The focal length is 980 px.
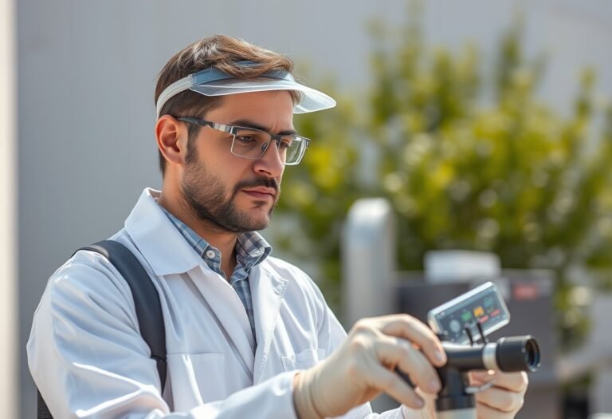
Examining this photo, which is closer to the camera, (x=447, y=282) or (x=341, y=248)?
(x=447, y=282)

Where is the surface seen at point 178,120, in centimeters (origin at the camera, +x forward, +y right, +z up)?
(242, -31, 22)

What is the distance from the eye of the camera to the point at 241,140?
90.3 inches

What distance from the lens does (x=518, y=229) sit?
9.37 meters

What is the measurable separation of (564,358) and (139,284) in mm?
8294

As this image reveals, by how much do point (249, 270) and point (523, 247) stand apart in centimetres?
744

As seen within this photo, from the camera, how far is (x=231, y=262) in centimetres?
248

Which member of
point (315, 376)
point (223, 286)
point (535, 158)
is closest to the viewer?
point (315, 376)

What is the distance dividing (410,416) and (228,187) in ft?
2.20

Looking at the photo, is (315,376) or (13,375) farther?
(13,375)

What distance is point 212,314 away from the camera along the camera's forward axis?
7.32ft

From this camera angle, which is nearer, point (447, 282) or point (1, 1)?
point (1, 1)

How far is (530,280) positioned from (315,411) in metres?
5.74

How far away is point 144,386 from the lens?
1.87 metres

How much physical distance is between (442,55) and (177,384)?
837 centimetres

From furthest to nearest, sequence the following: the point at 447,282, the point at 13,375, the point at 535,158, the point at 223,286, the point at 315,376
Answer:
the point at 535,158 → the point at 447,282 → the point at 13,375 → the point at 223,286 → the point at 315,376

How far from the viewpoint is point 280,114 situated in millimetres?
2336

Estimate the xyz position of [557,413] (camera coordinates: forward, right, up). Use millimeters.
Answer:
(7254, 1853, -1504)

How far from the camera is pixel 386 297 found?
7.13 meters

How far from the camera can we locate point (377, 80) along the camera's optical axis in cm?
1019

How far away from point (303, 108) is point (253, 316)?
0.57m

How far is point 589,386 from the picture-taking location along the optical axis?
35.9ft

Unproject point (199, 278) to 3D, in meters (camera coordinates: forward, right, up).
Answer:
(2.26, -0.24, -0.16)
